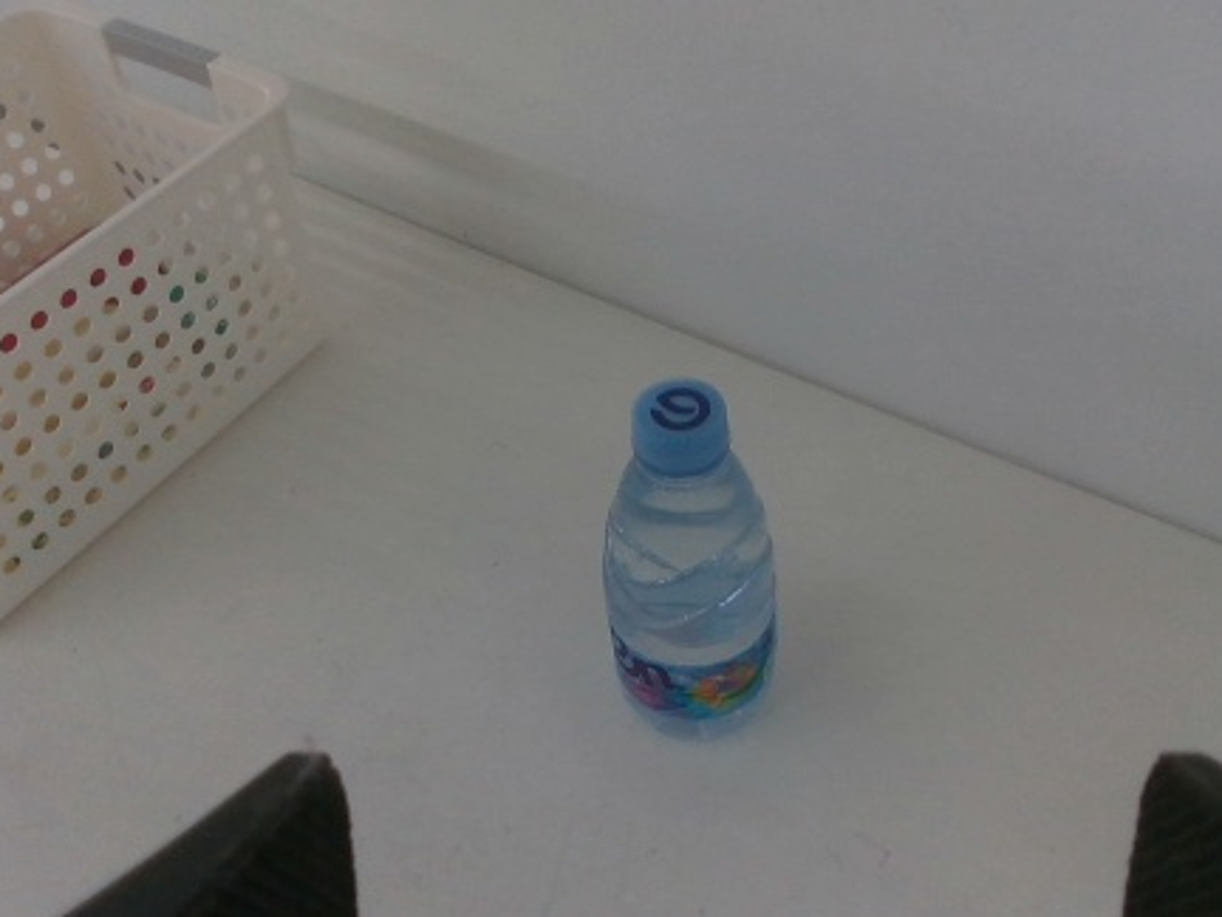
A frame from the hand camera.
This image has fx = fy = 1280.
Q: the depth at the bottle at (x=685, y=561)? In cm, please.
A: 44.0 centimeters or so.
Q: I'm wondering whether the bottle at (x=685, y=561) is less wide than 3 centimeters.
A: no
